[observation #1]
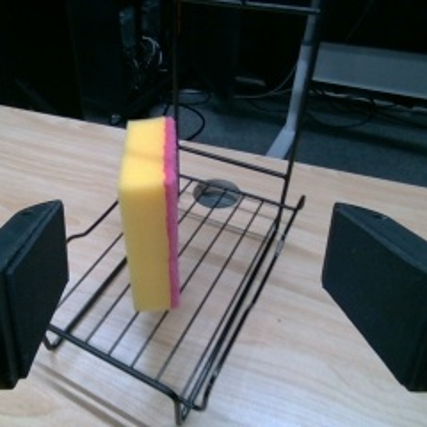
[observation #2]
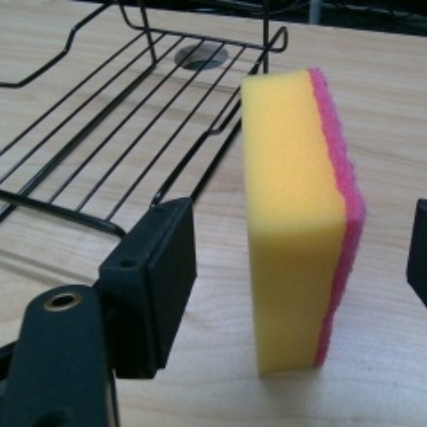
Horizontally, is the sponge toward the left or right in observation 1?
left

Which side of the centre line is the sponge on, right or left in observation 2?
right

